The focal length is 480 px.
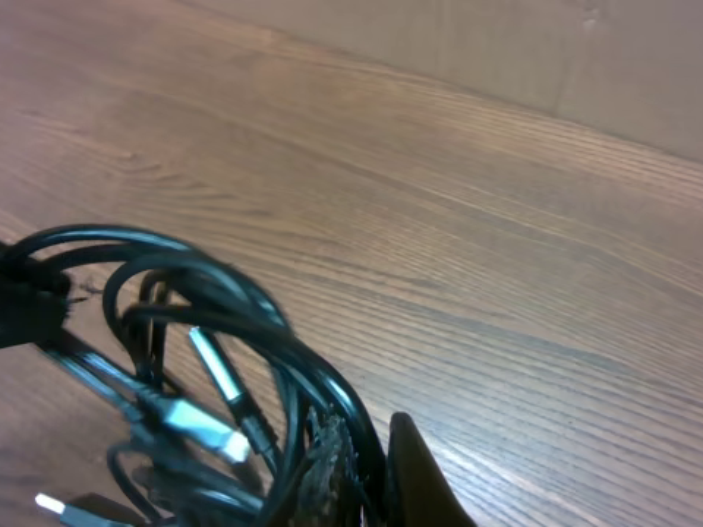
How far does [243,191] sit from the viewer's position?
0.505 m

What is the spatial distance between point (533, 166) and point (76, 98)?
55.2cm

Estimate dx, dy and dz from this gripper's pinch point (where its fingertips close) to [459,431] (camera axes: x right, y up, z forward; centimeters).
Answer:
(7.7, -9.5, 26.8)

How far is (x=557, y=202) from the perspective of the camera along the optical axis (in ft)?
1.513

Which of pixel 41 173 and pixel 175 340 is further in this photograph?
pixel 41 173

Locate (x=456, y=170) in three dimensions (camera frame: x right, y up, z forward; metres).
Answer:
(0.111, 0.098, 0.494)

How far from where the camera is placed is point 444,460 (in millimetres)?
354

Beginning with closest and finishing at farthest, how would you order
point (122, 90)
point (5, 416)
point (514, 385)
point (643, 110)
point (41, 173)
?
point (514, 385), point (5, 416), point (643, 110), point (41, 173), point (122, 90)

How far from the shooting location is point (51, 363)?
1.397ft

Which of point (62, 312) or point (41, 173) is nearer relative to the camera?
point (62, 312)

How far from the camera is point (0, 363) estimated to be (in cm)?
43.2

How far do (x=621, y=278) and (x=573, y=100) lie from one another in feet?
0.678

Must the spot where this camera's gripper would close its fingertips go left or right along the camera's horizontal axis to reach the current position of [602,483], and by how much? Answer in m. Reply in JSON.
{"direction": "right", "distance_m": 0.177}

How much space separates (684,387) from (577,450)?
0.106 meters

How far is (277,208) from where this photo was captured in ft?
1.604

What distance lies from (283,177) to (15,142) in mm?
328

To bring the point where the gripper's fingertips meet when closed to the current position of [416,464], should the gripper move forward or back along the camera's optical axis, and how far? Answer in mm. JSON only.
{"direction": "back", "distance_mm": 26}

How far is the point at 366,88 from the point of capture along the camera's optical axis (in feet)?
1.867

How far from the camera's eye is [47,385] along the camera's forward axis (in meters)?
0.417

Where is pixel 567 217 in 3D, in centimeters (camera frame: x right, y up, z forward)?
(21.2, 4.5, 45.1)

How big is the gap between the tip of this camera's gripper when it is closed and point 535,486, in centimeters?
30.3

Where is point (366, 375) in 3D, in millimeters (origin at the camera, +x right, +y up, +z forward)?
(13, -92, 393)

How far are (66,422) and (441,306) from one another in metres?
0.323

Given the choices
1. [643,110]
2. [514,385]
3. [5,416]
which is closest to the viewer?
[514,385]

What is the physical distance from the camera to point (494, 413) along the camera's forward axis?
367 millimetres

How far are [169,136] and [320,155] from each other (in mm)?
180

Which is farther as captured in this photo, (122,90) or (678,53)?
(122,90)
